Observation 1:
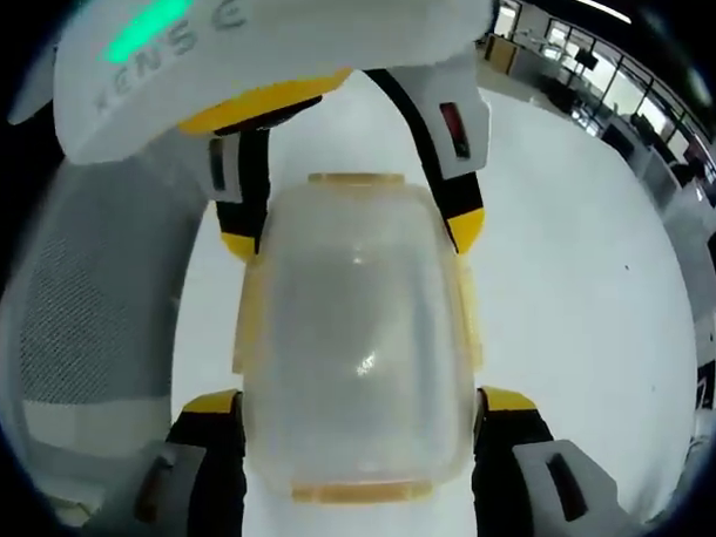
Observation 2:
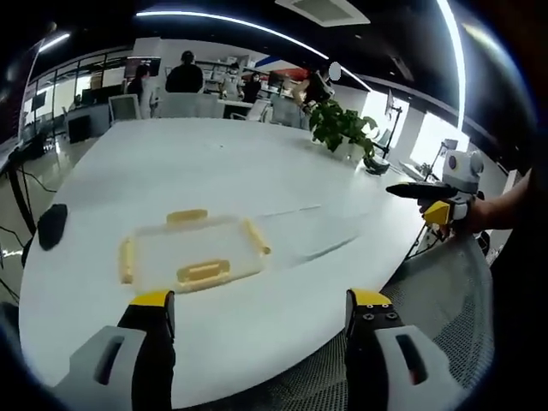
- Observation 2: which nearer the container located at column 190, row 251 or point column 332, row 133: the container located at column 190, row 251
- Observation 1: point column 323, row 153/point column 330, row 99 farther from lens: point column 330, row 99
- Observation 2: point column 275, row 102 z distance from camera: 268 centimeters
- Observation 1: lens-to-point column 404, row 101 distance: 7 centimeters
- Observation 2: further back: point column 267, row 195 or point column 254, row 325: point column 267, row 195
